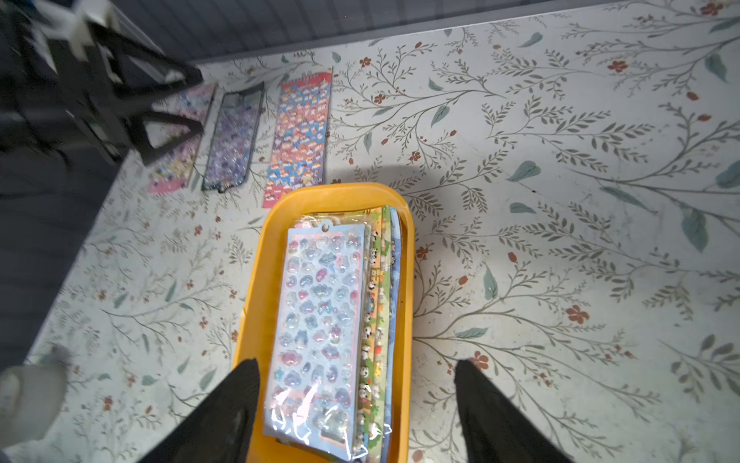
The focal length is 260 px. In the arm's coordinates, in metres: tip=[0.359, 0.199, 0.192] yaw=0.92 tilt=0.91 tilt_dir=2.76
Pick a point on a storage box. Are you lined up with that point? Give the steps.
Storage box: pixel (353, 196)
Going straight down, the gripper lands at: (408, 360)
Error right in the image ≈ -0.048 m
Error up in the image ≈ 0.138 m
Image right, in the arm's axes = (cos(yaw), sin(yaw)) = (cos(0.92), sin(0.92)) = (0.606, 0.796)
Image up, in the arm's axes = (-sin(yaw), cos(yaw)) = (-0.796, 0.606)
Move = error right × image right + error up × image up = -0.048 × (0.606, 0.796) + 0.138 × (-0.796, 0.606) = (-0.139, 0.045) m
Goal = tip + move = (0.359, 0.199) + (-0.139, 0.045) = (0.220, 0.244) m
Length of the move = √((-0.139)² + 0.045²) = 0.146 m
Lined up (within 0.02 m)? 0.146 ≥ 0.02, so no
